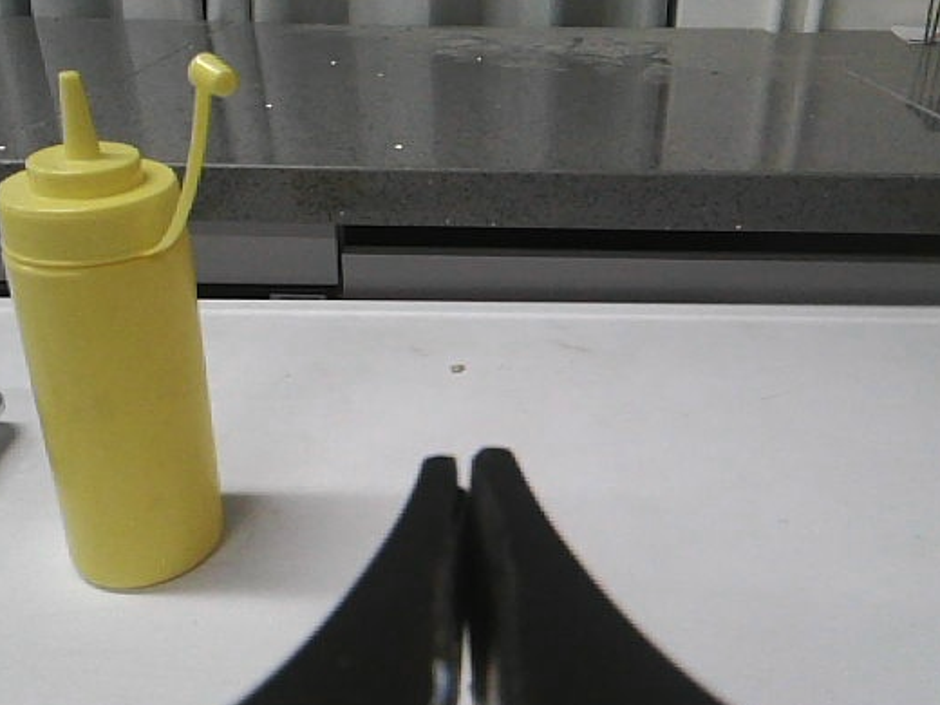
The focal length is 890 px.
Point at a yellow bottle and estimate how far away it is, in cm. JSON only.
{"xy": [93, 221], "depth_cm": 29.9}
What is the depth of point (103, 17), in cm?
118.3
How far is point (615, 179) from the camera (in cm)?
57.3
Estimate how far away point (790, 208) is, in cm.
57.9
